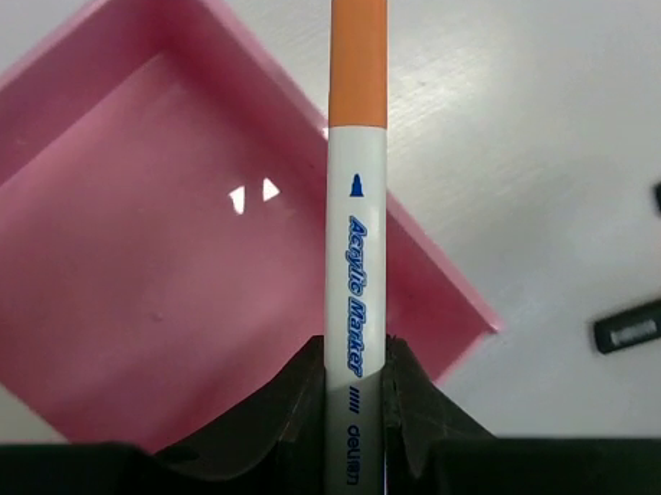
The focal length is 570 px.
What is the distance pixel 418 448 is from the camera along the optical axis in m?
0.073

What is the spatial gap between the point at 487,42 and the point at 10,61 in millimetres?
251

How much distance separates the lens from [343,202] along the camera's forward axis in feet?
0.384

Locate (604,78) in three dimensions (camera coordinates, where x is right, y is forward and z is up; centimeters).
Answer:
(17.4, 34.9, 10.8)

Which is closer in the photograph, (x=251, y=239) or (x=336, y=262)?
(x=336, y=262)

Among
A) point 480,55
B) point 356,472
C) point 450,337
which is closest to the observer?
point 356,472

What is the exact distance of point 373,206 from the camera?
0.384ft

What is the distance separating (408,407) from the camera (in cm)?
9.1

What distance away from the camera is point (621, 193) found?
1.171 ft

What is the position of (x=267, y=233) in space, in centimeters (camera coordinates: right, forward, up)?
(-2.6, 23.7, 0.5)

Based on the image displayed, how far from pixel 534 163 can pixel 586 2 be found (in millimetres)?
105

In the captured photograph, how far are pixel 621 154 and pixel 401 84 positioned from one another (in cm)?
15.6

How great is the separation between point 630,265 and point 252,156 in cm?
27.0

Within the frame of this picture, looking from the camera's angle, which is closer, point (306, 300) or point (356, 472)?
point (356, 472)

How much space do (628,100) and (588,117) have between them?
3.3 cm

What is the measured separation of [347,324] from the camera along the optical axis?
0.374ft

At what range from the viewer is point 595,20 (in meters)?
0.345

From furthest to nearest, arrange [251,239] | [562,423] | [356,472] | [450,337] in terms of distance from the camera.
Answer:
[562,423] > [251,239] > [450,337] > [356,472]

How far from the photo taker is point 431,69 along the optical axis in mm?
327

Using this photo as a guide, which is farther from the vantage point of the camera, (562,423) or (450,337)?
(562,423)

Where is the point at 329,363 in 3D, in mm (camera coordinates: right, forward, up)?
(0, 115, -24)

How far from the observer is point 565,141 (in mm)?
346

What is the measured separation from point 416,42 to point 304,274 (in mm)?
165
